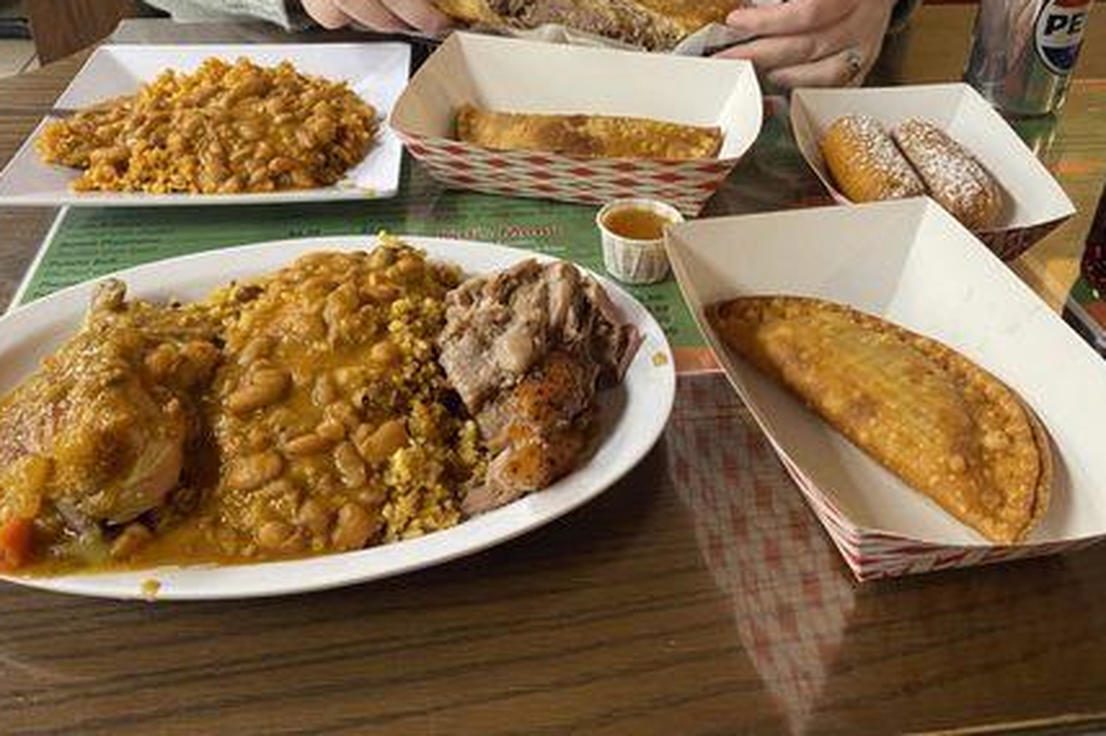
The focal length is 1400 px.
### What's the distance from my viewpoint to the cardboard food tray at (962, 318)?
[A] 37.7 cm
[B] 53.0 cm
[B] 53.0 cm

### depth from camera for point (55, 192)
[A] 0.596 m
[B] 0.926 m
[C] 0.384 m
[A] 0.596 m

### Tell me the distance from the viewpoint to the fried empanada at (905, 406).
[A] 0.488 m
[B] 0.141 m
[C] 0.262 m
[A] 0.488 m

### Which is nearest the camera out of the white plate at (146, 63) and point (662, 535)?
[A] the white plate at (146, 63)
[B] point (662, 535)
[B] point (662, 535)

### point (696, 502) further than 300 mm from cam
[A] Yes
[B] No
[A] Yes

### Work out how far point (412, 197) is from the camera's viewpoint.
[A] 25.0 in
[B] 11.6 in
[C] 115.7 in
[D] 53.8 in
[A] 25.0 in

